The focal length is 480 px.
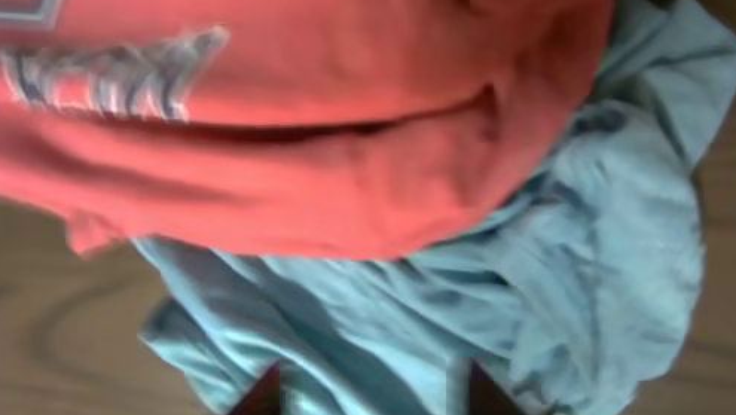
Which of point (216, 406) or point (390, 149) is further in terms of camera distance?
point (216, 406)

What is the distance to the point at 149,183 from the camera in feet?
0.665

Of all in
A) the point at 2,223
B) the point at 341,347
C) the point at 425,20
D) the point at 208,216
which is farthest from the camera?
the point at 2,223

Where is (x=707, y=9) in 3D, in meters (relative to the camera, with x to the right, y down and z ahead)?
(0.131, -0.076, 0.186)

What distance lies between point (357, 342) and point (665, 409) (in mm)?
148

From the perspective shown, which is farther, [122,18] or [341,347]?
[341,347]

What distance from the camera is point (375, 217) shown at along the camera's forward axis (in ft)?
0.620

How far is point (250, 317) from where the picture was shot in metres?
0.245

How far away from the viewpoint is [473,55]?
17.3 centimetres

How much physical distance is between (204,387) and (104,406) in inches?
3.17

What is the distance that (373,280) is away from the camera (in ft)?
0.746

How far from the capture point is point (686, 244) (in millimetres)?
190

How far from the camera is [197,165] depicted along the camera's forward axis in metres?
0.193

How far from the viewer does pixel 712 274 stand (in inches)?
8.05

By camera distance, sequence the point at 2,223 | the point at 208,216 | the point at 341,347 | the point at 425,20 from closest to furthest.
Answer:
the point at 425,20
the point at 208,216
the point at 341,347
the point at 2,223

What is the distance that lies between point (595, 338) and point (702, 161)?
8.6 cm

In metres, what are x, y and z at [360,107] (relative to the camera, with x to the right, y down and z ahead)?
(-0.003, -0.036, 0.177)

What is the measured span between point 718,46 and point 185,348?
28.1 cm

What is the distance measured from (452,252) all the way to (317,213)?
2.51 inches

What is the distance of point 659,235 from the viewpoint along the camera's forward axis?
18.9cm

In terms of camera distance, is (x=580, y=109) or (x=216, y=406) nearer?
(x=580, y=109)

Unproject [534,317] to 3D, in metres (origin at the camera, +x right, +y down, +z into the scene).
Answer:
(0.073, 0.048, 0.211)

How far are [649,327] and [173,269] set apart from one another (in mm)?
223
